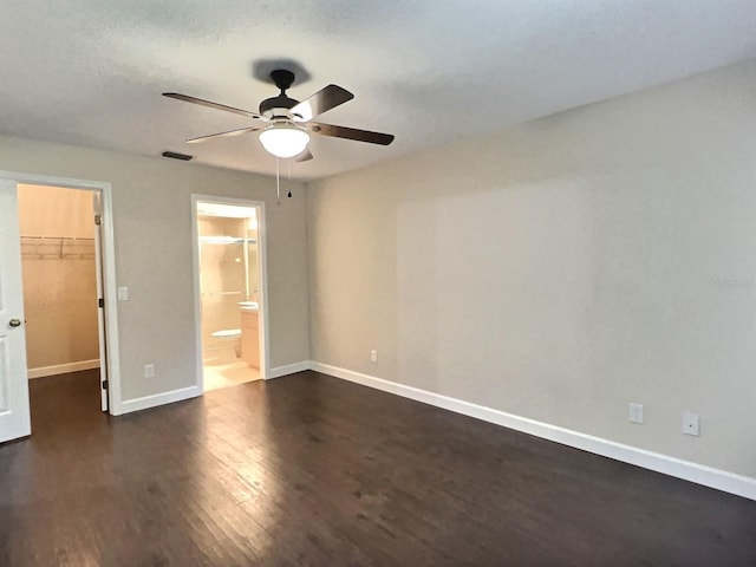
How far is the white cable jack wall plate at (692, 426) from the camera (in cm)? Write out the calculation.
Edges: (691, 412), (691, 435)
Physical size ≈ 13.9 cm
Apparent size = 435 − 412 = 23 px
Focal length ≈ 440 px
Depth = focal length × physical size ÷ apparent size = 440 × 13.9 ÷ 23 = 265.9 cm
